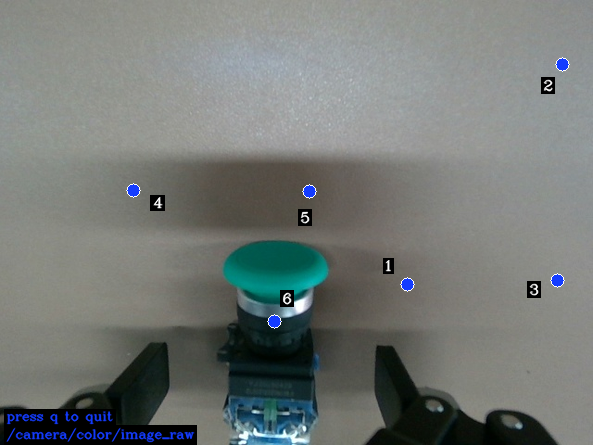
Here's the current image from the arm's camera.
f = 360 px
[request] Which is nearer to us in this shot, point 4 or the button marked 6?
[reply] the button marked 6
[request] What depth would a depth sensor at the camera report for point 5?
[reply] 147 mm
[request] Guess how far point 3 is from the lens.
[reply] 156 mm
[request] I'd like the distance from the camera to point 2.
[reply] 137 mm
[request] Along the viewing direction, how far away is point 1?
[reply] 156 mm
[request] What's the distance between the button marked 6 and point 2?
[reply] 146 mm
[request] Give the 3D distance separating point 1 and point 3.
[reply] 66 mm
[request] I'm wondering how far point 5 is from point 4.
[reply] 72 mm
